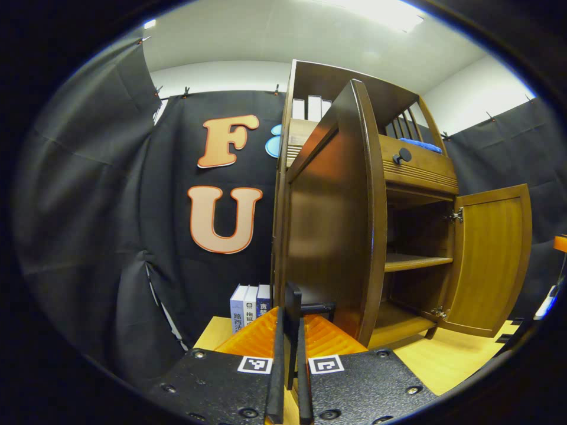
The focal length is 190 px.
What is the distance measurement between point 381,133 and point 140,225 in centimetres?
130.5

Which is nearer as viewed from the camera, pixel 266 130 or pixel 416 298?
pixel 416 298

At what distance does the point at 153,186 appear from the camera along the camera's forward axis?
28.42 inches

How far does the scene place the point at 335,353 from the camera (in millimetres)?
65

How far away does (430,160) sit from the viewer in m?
0.41

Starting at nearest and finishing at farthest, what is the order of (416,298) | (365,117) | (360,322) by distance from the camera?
1. (360,322)
2. (365,117)
3. (416,298)

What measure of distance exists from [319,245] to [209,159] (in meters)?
0.77

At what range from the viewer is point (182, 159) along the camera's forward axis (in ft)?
2.54

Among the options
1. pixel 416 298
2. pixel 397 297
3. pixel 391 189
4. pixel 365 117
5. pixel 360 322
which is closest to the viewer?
pixel 360 322

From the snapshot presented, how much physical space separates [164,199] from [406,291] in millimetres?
1161

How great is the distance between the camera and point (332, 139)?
179 mm

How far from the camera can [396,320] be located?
0.49 meters

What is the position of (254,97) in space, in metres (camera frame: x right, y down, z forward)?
(-0.165, -0.707, 0.834)

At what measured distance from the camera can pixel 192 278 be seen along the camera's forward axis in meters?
0.78

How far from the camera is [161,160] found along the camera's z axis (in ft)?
2.43

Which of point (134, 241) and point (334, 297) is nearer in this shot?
point (334, 297)

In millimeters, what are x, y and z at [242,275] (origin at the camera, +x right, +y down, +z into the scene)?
(-188, 324, 796)

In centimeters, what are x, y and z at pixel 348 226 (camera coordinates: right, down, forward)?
(5.0, 1.2, 13.8)

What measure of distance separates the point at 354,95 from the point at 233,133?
79.1cm

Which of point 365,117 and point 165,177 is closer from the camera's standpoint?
point 365,117

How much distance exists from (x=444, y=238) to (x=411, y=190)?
266mm

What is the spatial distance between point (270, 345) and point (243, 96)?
1.12m

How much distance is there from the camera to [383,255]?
11.1 cm
